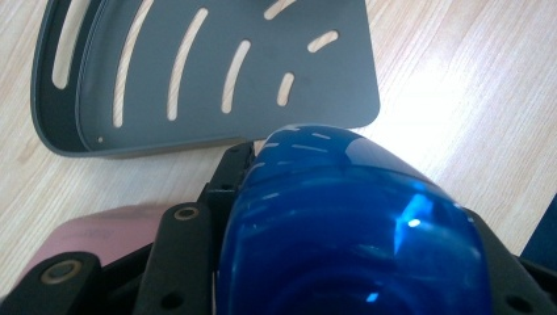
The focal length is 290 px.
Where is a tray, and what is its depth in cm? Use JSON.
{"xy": [315, 92], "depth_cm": 20.9}
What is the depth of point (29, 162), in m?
0.211
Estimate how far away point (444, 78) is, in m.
0.210
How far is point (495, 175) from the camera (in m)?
0.208
